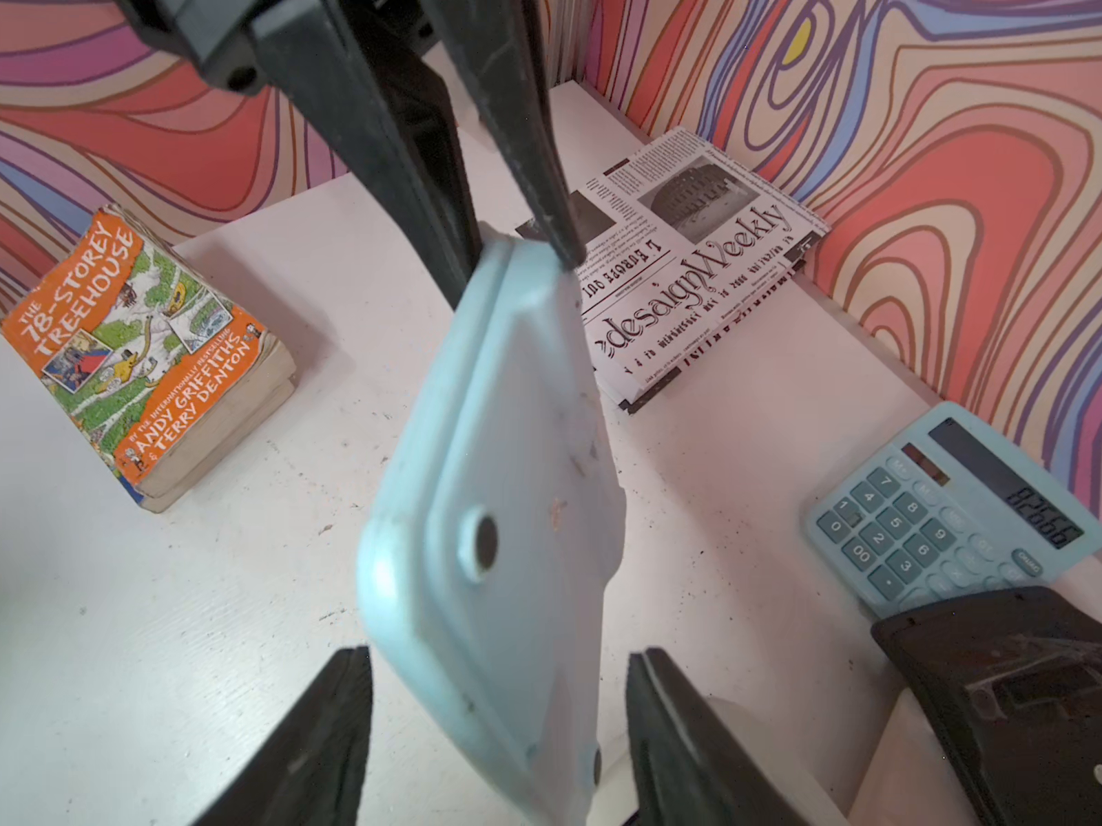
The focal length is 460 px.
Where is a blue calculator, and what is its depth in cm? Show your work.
Pixel: (951, 517)
Edge pixels: (866, 603), (1034, 462)
Size in the image = √((1034 − 866)² + (603 − 462)²) = 219 px
Actual size ≈ 15.8 cm
Distance from the camera = focal length × actual size ÷ size in the image = 460 × 15.8 ÷ 219 = 33.2 cm
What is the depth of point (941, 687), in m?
0.260
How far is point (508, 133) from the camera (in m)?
0.108
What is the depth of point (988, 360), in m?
0.378
